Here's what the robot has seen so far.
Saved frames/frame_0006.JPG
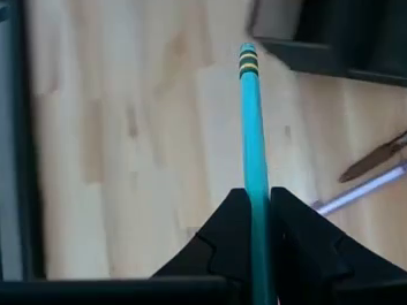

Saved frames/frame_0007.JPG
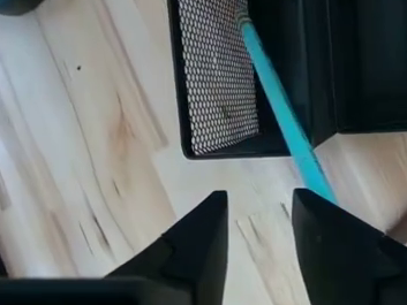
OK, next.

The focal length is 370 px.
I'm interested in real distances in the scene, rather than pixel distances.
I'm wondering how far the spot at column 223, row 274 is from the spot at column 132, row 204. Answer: 219 mm
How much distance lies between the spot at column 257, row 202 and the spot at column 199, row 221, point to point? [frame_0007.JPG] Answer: 168 mm
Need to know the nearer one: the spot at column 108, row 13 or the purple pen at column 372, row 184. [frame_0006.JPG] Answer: the purple pen at column 372, row 184
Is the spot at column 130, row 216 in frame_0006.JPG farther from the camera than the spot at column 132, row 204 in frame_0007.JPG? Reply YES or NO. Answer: YES
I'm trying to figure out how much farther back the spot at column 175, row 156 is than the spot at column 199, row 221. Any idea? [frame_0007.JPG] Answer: 190 mm
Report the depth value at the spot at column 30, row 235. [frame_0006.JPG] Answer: 443 mm
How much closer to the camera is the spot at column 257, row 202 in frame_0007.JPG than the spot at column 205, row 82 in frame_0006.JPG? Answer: 101 mm
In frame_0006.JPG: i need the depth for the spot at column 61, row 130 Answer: 441 mm
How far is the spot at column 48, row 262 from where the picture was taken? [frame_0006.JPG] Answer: 447 mm
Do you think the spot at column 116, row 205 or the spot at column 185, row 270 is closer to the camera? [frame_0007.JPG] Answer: the spot at column 185, row 270
